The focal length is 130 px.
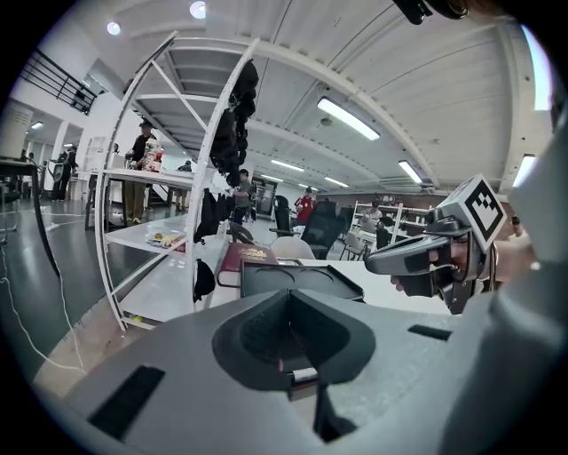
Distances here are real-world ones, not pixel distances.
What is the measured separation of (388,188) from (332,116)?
3298mm

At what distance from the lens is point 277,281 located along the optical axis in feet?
0.83

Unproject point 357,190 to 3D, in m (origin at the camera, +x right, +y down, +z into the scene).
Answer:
(2.694, -1.302, 4.687)

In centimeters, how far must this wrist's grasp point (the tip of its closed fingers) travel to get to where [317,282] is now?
19.4

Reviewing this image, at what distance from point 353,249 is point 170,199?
5.33 meters

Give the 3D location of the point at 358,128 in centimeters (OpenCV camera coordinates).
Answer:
(115.5, -153.8, 171.3)

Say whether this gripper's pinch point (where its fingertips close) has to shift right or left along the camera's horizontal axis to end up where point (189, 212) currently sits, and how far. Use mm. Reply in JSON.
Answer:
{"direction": "left", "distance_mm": 421}

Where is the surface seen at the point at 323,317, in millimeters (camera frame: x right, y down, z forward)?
(21, 52, 65)

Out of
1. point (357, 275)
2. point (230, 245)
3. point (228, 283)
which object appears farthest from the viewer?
point (357, 275)

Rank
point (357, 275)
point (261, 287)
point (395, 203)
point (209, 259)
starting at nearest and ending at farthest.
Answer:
point (261, 287) < point (357, 275) < point (209, 259) < point (395, 203)

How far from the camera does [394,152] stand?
2.39 meters

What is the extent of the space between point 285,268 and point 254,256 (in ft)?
0.46

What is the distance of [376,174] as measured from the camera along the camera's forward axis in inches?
152.72

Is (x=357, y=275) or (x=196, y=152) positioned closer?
(x=357, y=275)

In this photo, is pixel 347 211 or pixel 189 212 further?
pixel 347 211

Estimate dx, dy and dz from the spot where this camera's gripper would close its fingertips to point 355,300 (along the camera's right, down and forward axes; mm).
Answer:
(125, 94, 112)

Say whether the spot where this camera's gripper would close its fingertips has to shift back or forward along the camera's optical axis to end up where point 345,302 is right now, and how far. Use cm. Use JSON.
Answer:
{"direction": "back", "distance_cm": 3.6}

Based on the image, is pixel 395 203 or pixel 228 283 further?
pixel 395 203

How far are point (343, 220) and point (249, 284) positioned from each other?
44.93 inches

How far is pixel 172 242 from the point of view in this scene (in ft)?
1.74

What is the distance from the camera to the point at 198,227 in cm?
53.1

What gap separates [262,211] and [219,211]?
13.311 ft

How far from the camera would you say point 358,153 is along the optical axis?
303.4cm

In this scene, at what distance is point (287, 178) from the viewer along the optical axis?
4.88 meters

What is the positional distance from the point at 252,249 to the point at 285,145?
3842 millimetres

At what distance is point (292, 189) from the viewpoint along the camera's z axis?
5.07m

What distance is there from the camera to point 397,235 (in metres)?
3.40
